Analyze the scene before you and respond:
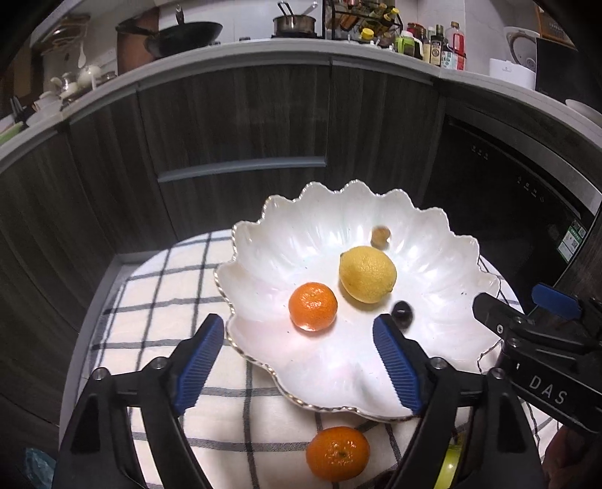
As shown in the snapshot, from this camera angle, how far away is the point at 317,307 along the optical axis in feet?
0.660

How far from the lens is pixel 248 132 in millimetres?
625

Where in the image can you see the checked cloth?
(338, 459)

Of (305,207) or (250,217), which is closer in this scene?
(305,207)

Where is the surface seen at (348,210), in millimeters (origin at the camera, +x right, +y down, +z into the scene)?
(70, -62, 310)

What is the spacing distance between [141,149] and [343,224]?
2.362ft

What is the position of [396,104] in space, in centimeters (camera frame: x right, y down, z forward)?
(31.8, -49.1, 58.1)

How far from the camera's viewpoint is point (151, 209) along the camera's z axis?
0.750 meters

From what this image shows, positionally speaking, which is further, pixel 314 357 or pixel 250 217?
pixel 250 217

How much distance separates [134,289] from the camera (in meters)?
0.255

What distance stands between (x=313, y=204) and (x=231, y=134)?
500 millimetres

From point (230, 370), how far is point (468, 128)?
0.801 meters

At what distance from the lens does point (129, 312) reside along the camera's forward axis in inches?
8.99

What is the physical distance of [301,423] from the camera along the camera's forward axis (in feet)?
0.524

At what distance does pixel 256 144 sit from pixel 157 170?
361mm

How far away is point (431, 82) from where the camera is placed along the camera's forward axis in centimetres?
51.2

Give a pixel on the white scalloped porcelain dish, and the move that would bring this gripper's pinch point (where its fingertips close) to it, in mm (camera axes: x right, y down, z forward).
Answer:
[286, 241], offset (-14, -52, 148)

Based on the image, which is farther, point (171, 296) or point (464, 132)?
point (464, 132)

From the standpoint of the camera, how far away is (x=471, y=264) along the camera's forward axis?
216mm
